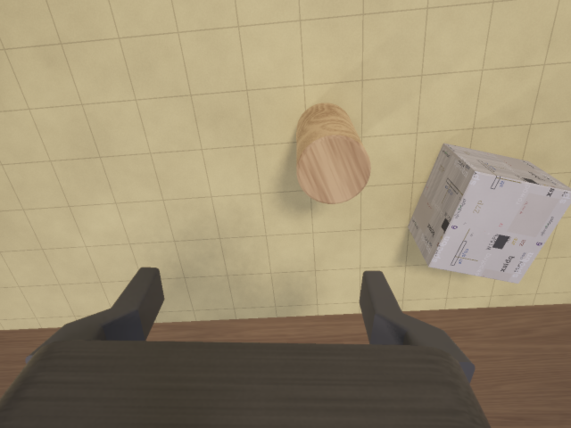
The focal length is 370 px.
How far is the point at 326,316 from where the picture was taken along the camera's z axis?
1.205m

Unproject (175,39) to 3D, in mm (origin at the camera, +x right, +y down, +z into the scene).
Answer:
(-69, -109, 230)

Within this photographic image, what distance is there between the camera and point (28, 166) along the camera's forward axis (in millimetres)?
274

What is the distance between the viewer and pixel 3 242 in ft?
1.008

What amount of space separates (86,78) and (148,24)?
0.056 meters

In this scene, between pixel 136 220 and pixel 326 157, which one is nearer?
pixel 326 157

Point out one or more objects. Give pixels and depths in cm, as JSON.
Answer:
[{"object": "box", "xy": [486, 213], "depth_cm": 22.3}, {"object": "cylinder", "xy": [330, 155], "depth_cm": 18.5}]

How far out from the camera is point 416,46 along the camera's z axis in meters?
0.229

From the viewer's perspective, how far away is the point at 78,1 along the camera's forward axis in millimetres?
222

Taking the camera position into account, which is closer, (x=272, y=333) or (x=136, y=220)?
(x=136, y=220)

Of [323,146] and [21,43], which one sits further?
[21,43]

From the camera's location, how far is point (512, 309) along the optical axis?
1173mm

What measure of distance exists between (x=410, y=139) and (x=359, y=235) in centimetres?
8.4

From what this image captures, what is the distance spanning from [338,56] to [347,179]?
92mm

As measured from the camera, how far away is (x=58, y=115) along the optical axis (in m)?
0.255

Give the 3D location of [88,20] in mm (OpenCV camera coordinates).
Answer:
(-120, -118, 227)

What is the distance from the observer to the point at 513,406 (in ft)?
4.592

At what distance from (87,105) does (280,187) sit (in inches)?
5.65
